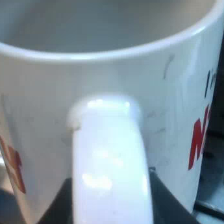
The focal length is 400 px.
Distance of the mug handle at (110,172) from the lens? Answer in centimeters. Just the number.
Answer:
8.3
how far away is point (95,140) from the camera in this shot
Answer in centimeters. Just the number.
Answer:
8.9
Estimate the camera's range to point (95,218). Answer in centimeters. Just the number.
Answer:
7.8
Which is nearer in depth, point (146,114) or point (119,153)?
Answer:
point (119,153)
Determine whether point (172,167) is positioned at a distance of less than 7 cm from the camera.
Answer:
No
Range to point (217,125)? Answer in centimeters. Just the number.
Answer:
21.5
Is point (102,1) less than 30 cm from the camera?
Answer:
Yes
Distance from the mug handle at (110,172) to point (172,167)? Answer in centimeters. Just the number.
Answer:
5.6
